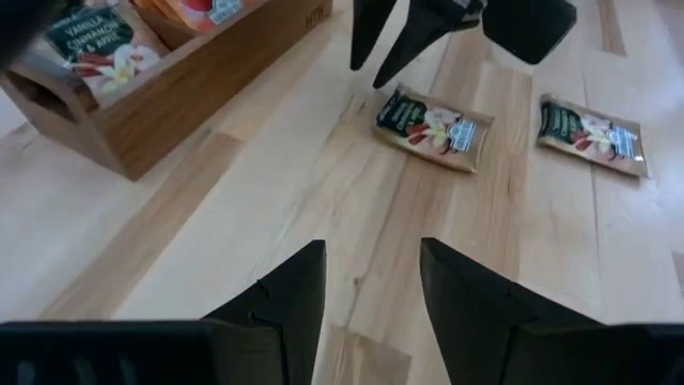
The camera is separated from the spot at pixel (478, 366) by 2.8 inches.
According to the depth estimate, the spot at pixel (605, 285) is 7.3 inches from the camera.
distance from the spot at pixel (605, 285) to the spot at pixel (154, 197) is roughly 9.9 inches
